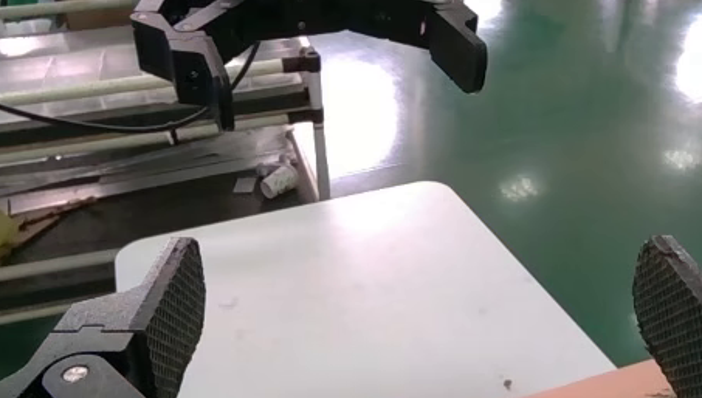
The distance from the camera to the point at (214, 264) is one hundred three centimetres.
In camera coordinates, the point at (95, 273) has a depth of one hundred fifty-seven centimetres.
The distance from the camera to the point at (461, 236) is one hundred seven centimetres.
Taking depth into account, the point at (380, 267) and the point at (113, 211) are one hundred four centimetres apart.
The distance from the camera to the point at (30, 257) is one hundred sixty-three centimetres.
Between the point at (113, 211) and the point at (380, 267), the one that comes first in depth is the point at (380, 267).
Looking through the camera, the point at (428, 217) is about one hundred twelve centimetres away.
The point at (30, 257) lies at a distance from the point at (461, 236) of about one hundred nine centimetres.
